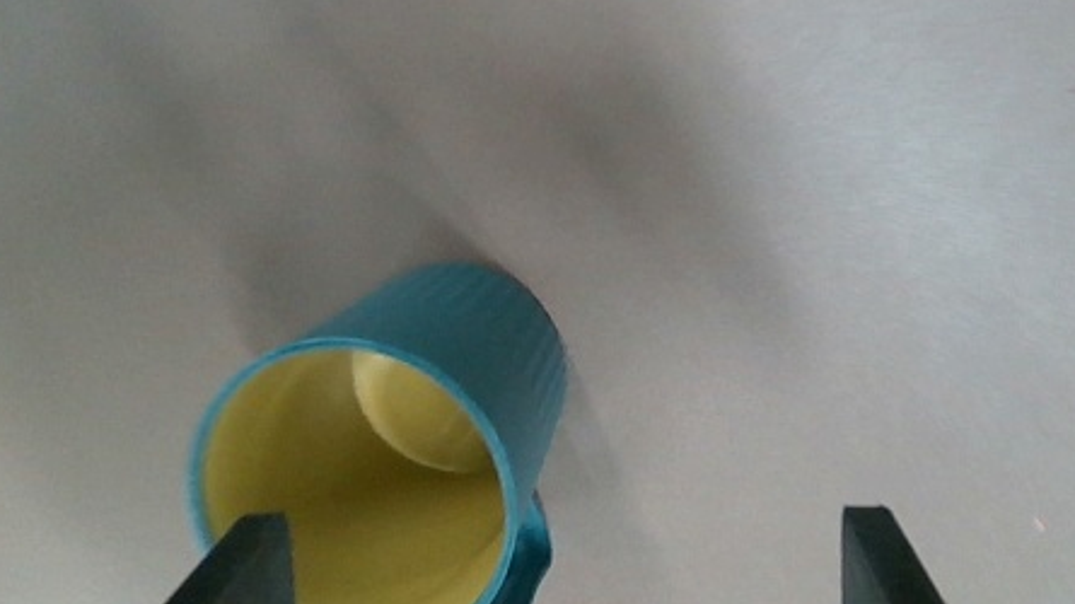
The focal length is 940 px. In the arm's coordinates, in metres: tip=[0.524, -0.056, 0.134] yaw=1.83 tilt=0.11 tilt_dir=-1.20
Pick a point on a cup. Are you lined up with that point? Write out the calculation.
Cup: pixel (394, 428)
Spot straight below the gripper: (638, 313)
Gap right in the picture ~ -0.082 m
Gap up in the picture ~ -0.038 m
Picture right, in the arm's axes = (cos(yaw), sin(yaw)) = (cos(1.83), sin(1.83)) = (-0.256, 0.967)
Picture up, in the arm's axes = (-sin(yaw), cos(yaw)) = (-0.967, -0.256)
Move = gap right * picture right + gap up * picture up = -0.082 * (-0.256, 0.967) + (-0.038) * (-0.967, -0.256) = (0.058, -0.070) m
Goal = tip + move = (0.524, -0.056) + (0.058, -0.070) = (0.582, -0.126) m
Length of the move = sqrt(0.058**2 + (-0.070)**2) = 0.091 m
Lined up (within 0.02 m)? 0.091 >= 0.02, so no
